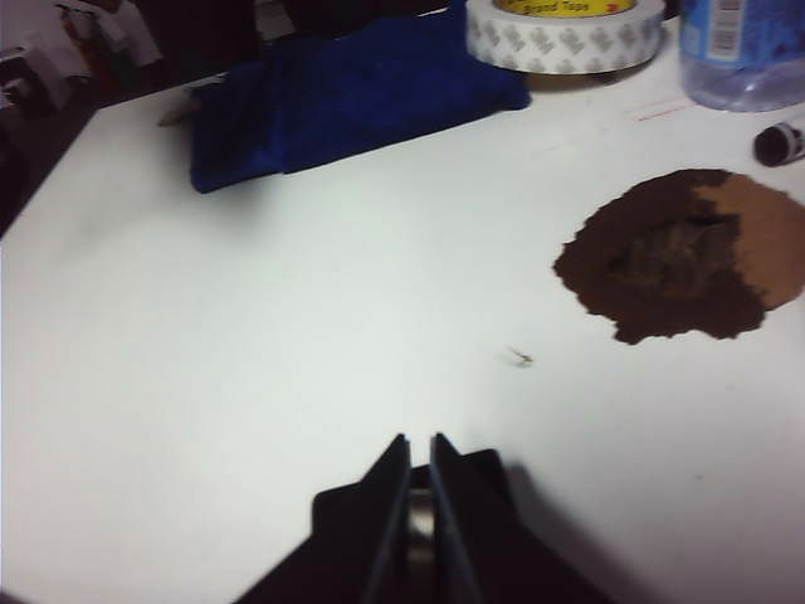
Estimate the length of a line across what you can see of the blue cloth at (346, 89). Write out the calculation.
True span ≈ 19.2 cm
Edges: (191, 134), (470, 54)
Apparent span = √((470 - 191)² + (134 - 54)²) = 290 px
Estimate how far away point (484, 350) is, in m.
0.193
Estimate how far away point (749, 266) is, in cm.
19.9
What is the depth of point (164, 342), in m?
0.236
